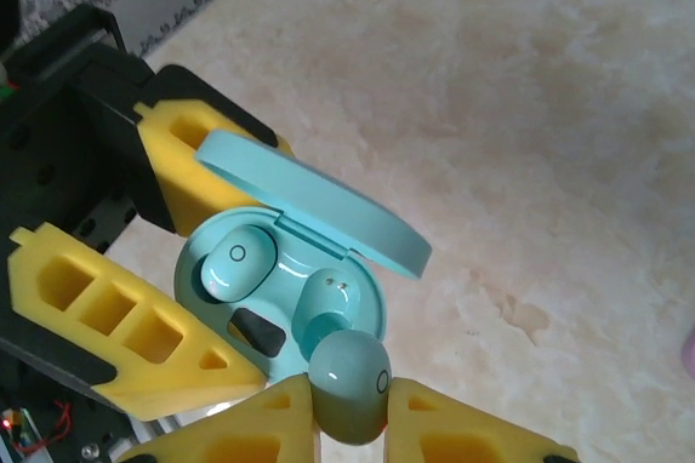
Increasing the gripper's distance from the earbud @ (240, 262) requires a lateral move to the right.
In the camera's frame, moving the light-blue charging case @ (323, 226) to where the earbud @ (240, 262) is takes 22 mm left, 9 mm down and 17 mm forward.
